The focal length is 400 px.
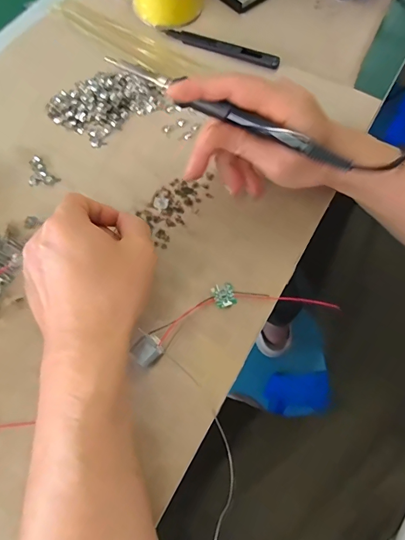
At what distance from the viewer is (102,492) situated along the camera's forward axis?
9.08 inches

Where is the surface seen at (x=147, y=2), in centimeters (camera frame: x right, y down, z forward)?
(-6.4, -31.1, 44.1)

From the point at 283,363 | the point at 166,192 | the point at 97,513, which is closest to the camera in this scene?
the point at 97,513

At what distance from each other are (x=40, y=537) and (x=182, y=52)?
17.92 inches

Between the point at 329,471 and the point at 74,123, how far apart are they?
43.5 centimetres

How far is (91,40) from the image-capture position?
1.488 ft

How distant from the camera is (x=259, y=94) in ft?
0.91

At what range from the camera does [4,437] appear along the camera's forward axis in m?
0.30

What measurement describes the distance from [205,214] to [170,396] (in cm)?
16.0

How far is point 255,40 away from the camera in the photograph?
0.45 meters

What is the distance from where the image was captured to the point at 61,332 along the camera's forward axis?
249 mm

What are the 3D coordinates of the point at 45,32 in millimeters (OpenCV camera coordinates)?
(-191, -289, 458)

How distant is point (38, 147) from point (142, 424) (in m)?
0.28

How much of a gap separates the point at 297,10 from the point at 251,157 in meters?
0.31

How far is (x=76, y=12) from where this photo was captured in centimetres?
47.1

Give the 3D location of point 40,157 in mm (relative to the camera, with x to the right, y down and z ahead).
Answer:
(-162, -113, 387)

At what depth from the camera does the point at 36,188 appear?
37.5cm

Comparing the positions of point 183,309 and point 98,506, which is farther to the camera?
point 183,309

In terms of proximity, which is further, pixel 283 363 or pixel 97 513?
pixel 283 363

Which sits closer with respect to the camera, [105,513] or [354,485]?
[105,513]

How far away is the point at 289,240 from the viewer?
1.190 ft

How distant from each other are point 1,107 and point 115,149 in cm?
13.4

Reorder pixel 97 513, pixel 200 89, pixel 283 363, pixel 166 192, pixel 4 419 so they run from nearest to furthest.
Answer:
pixel 97 513 → pixel 200 89 → pixel 4 419 → pixel 166 192 → pixel 283 363
